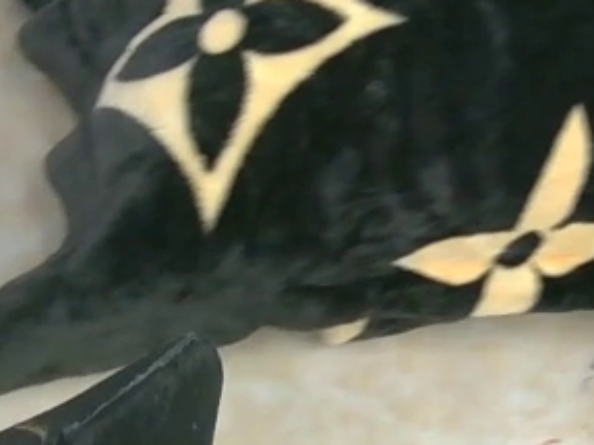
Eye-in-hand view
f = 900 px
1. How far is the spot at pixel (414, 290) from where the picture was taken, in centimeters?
48.4
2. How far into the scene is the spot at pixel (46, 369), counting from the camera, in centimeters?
43.3
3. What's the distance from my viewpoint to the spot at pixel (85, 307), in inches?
16.1
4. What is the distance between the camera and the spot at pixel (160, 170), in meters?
0.407
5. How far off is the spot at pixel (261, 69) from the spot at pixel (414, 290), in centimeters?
14.9
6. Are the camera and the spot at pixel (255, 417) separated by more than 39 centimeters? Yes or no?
Yes.
